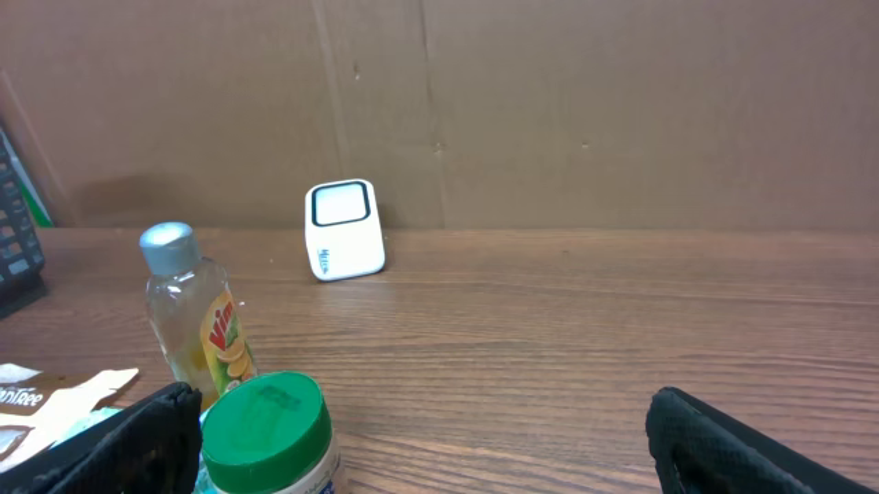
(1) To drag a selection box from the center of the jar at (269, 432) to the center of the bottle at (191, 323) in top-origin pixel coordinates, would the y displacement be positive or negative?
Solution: Negative
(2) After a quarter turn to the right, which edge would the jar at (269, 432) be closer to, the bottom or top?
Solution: Top
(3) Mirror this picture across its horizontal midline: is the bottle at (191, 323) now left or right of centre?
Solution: Left
